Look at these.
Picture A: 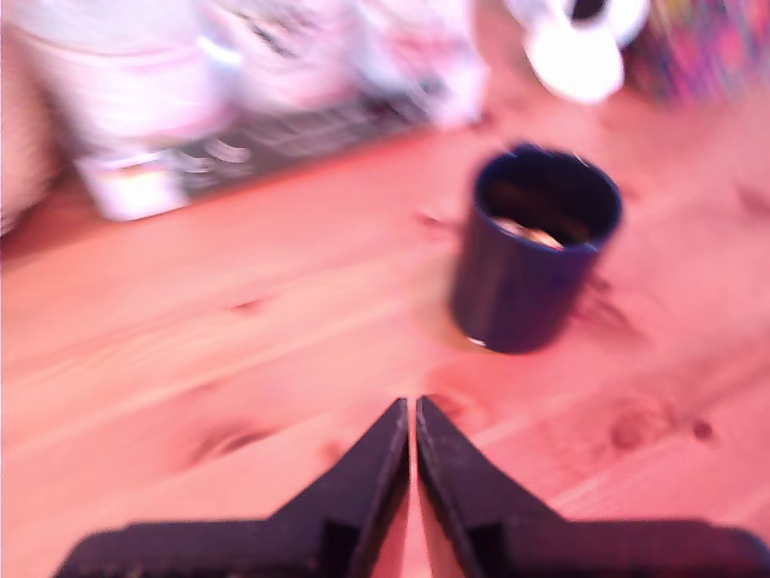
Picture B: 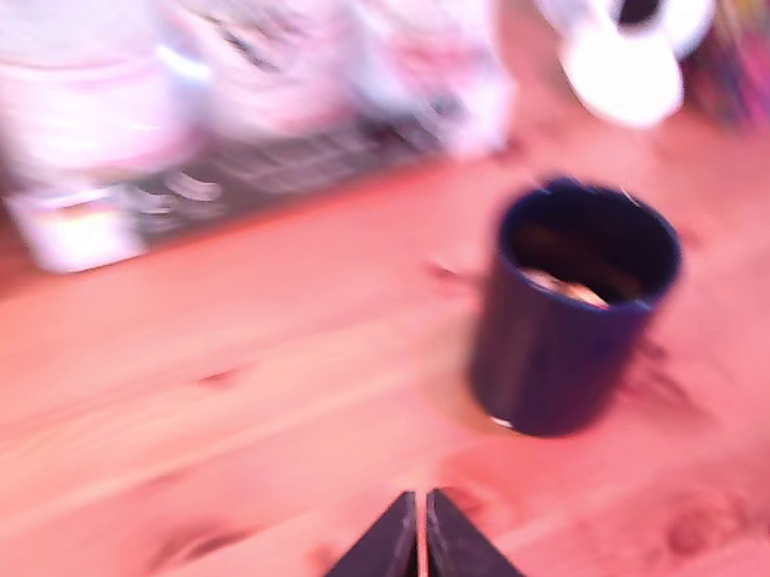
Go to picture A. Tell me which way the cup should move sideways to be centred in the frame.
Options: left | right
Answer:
left
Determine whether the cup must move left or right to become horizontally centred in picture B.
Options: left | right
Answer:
left
